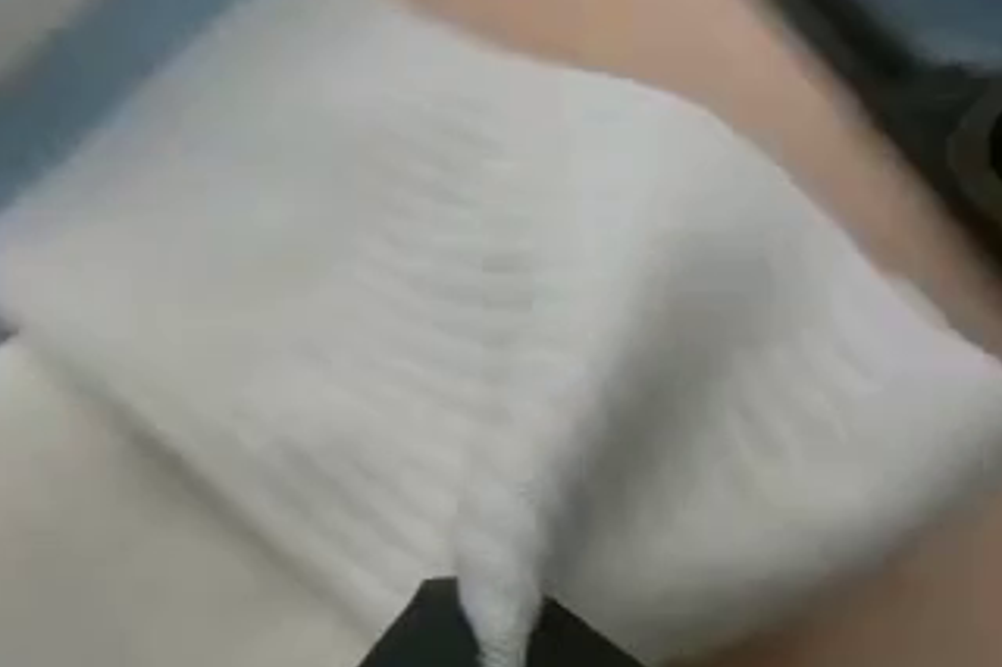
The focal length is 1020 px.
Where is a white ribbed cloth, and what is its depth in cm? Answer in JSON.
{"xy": [496, 330], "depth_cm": 12.7}
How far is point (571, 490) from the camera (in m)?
0.11
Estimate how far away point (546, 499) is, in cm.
11.0
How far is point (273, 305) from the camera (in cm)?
13.8
